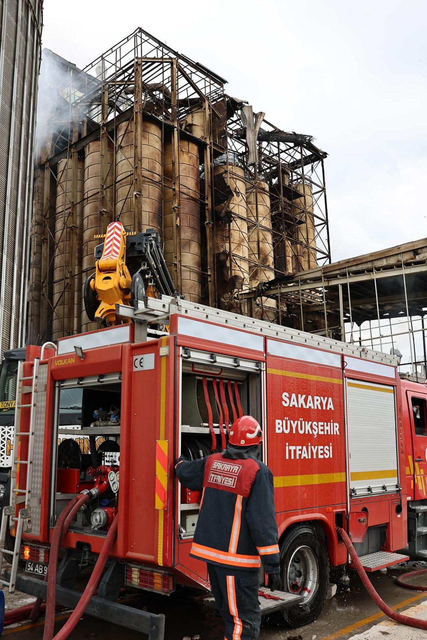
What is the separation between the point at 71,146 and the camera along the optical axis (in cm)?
2722

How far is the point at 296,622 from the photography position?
5.64 meters

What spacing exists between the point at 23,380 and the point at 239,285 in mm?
18347

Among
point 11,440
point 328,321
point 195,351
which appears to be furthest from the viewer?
point 328,321

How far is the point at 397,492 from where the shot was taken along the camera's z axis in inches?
302

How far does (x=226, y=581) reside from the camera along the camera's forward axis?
4.05 metres

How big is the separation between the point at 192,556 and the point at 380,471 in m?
3.86

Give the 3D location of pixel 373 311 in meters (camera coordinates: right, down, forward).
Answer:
(6.82, -0.36, 24.51)

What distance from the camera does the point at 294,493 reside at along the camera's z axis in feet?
19.0

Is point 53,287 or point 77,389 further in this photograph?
point 53,287

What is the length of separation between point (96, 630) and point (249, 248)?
22278mm

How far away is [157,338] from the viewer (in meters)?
5.16

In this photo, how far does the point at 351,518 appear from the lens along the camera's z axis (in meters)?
6.64

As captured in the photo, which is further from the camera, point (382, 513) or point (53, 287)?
point (53, 287)

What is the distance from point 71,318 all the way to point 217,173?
9317mm

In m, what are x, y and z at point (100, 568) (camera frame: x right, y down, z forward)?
(-0.93, 2.05, 4.64)

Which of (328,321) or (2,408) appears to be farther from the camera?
(328,321)

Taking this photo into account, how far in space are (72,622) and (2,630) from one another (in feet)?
4.97

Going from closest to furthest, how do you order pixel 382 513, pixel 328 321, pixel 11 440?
pixel 382 513
pixel 11 440
pixel 328 321

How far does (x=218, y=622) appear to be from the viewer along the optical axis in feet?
19.2

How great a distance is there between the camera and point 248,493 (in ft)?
13.5

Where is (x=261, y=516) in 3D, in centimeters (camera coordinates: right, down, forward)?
(35, 140, 405)

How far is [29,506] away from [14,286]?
11.9 metres
